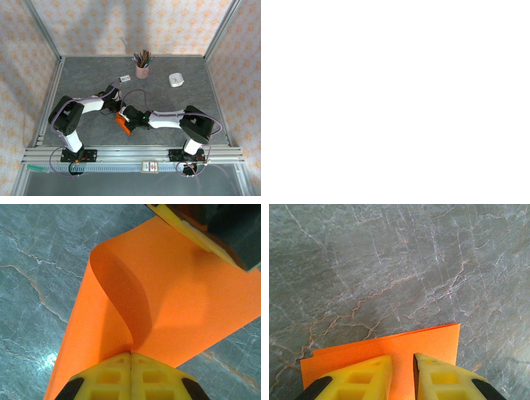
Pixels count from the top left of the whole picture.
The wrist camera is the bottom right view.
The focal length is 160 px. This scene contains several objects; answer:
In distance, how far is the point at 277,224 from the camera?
57 mm

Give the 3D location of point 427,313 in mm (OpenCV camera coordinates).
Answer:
(19, 7, 102)

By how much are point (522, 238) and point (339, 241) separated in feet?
0.527

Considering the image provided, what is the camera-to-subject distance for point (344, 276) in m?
0.072

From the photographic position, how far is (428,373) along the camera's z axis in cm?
6.8

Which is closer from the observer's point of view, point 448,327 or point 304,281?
point 304,281

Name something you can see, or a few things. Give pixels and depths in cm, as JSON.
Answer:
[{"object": "flat paper", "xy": [432, 338], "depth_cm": 10.7}]

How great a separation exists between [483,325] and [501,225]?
0.269 ft

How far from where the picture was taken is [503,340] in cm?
16.4

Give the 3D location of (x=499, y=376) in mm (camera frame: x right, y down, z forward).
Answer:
(113, 82, 176)

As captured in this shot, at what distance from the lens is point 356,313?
7.8cm

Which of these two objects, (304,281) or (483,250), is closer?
(304,281)

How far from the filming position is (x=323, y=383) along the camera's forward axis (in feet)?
0.202

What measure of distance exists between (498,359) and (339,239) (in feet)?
0.612

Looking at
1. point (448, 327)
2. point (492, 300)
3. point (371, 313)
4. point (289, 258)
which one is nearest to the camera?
point (289, 258)

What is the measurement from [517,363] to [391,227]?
8.69 inches

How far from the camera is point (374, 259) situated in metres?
0.078

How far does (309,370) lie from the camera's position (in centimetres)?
7.1
